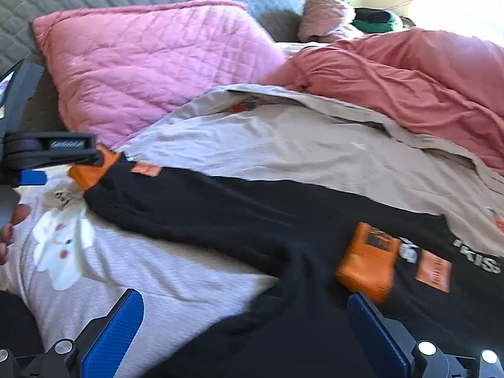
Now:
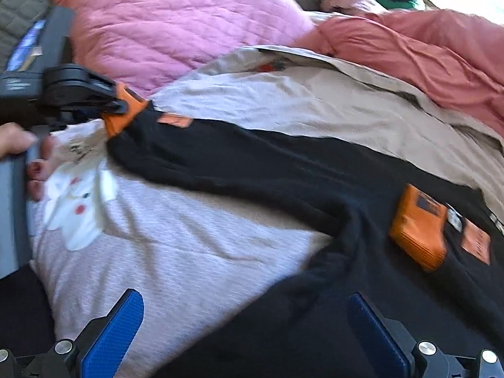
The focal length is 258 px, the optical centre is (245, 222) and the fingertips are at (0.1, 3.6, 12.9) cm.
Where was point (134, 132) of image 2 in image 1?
[107, 183]
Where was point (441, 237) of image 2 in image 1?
[389, 272]
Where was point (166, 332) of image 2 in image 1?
[130, 360]
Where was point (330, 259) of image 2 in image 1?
[266, 301]
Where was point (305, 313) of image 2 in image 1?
[241, 348]
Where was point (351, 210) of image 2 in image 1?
[295, 253]
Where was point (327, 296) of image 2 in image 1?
[262, 333]
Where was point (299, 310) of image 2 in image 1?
[235, 346]
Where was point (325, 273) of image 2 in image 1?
[261, 314]
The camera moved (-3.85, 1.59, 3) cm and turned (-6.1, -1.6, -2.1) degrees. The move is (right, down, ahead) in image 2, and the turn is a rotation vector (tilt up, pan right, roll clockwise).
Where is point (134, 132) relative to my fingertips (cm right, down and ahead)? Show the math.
Match in image 1: (107, 183)
Lens distortion: too large to triangulate
Depth by eye ≈ 26.8 cm
Right of the camera ≈ -12.9 cm
Down from the camera ≈ -10.5 cm
From the fingertips = (right, down, depth) − fingertips = (-12.9, -10.5, 26.8) − (0.1, 3.6, 12.9) = (-13.0, -14.1, 13.9) cm
Between the fingers? no
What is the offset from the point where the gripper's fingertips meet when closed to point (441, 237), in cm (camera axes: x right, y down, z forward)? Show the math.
Match in image 1: (389, 272)
Lens distortion: too large to triangulate
Depth by eye ≈ 19.0 cm
Right of the camera ≈ 18.3 cm
Down from the camera ≈ 1.4 cm
From the fingertips = (right, down, depth) − fingertips = (18.3, 1.4, 19.0) − (0.1, 3.6, 12.9) = (18.2, -2.2, 6.1) cm
Between the fingers? no
